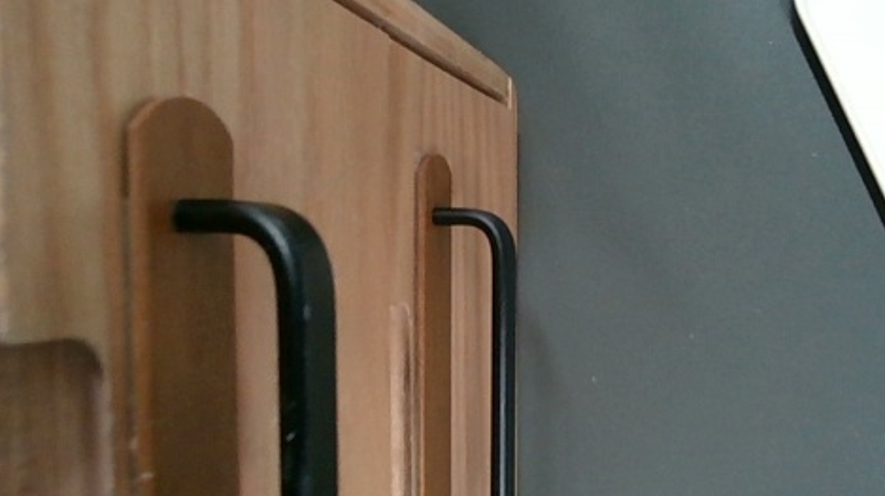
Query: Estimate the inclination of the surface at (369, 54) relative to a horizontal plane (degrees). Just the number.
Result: 88
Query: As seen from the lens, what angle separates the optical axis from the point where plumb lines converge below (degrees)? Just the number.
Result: 23
